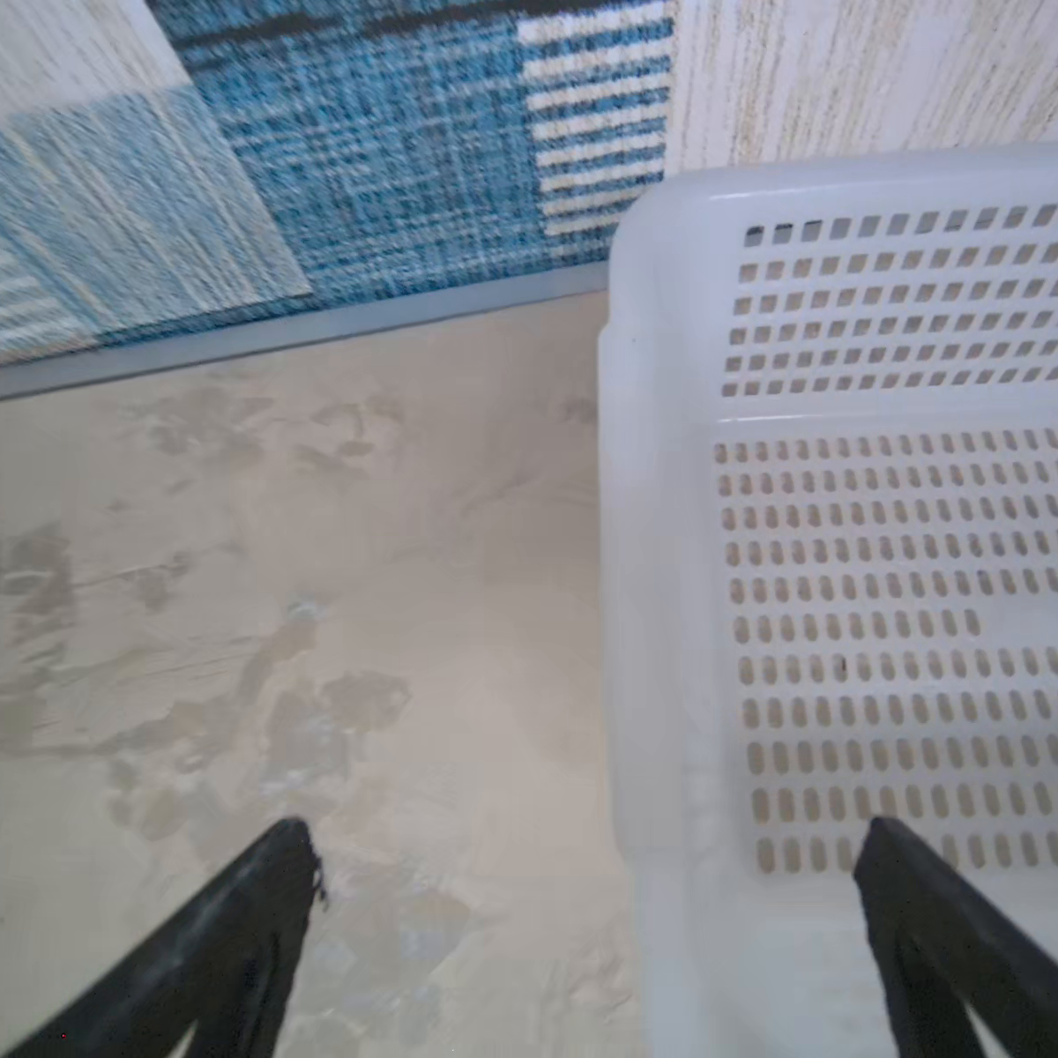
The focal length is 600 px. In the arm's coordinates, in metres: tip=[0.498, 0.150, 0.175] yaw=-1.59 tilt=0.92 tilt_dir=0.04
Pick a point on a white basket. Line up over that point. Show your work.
White basket: pixel (1023, 460)
Spot straight below the gripper: (614, 839)
Error right in the picture ≈ 0.191 m
Error up in the picture ≈ 0.143 m
Picture right, in the arm's axes = (cos(yaw), sin(yaw)) = (cos(-1.59), sin(-1.59)) = (-0.019, -1.000)
Picture up, in the arm's axes = (-sin(yaw), cos(yaw)) = (1.000, -0.019)
Move = error right × picture right + error up × picture up = 0.191 × (-0.019, -1.000) + 0.143 × (1.000, -0.019) = (0.139, -0.194) m
Target = tip + move = (0.498, 0.150) + (0.139, -0.194) = (0.637, -0.044) m
Distance to move = √(0.139² + (-0.194)²) = 0.239 m
Already lined up (within 0.02 m)? 0.239 ≥ 0.02, so no
